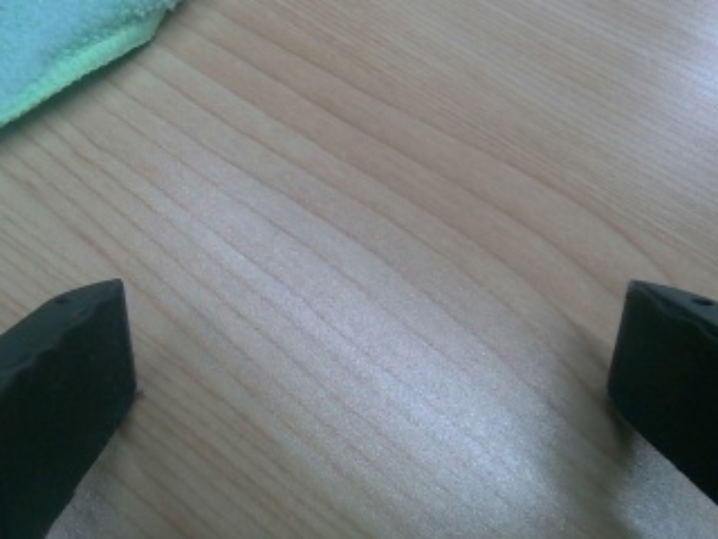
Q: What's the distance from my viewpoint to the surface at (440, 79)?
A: 5.3 inches
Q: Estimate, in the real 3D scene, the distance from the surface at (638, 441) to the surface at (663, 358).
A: 1.1 inches
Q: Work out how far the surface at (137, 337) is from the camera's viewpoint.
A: 3.9 inches
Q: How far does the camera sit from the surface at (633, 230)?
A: 4.6 inches
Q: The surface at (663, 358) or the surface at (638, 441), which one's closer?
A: the surface at (663, 358)
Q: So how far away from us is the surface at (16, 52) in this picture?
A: 4.9 inches
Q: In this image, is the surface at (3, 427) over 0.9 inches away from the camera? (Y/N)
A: Y
